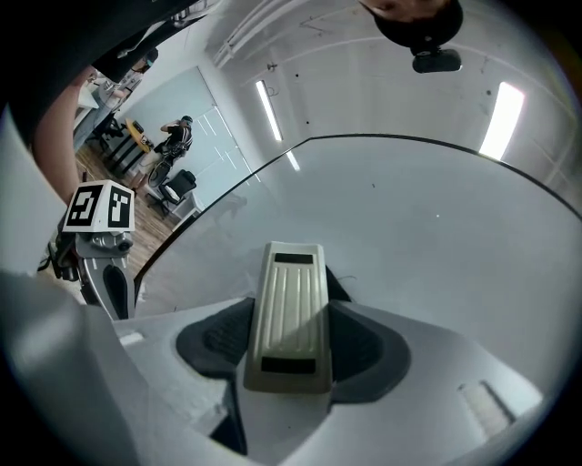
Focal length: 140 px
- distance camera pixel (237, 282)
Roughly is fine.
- 18 centimetres
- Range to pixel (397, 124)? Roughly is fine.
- 138 centimetres
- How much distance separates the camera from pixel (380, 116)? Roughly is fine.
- 150 centimetres
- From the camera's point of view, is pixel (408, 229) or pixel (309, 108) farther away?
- pixel (309, 108)
